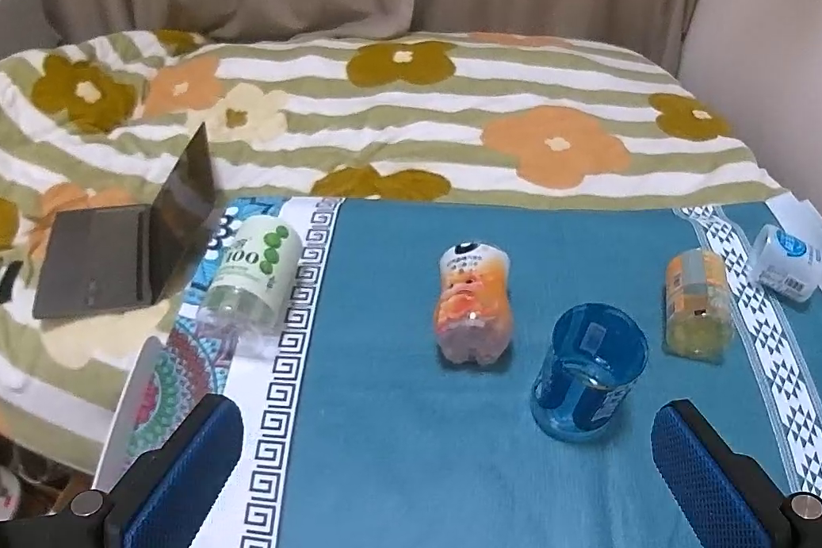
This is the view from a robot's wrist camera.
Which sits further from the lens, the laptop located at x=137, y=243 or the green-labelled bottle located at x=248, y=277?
Between the green-labelled bottle located at x=248, y=277 and the laptop located at x=137, y=243, the more distant from the lens is the laptop.
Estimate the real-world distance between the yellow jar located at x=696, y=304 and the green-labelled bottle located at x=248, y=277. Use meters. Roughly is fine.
Measured point to point, the yellow jar located at x=696, y=304 and the green-labelled bottle located at x=248, y=277 are 0.35 m apart.
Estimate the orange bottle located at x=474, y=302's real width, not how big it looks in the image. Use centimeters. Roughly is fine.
The estimated width of the orange bottle located at x=474, y=302 is 5 cm.
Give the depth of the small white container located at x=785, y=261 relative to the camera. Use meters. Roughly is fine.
Seen from the camera, the small white container located at x=785, y=261 lies at a depth of 0.41 m.
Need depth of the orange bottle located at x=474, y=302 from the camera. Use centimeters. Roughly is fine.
The orange bottle located at x=474, y=302 is at a depth of 35 cm.
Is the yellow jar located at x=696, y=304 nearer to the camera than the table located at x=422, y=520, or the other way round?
Depth-wise, of the table located at x=422, y=520 and the yellow jar located at x=696, y=304, the nearer is the table.
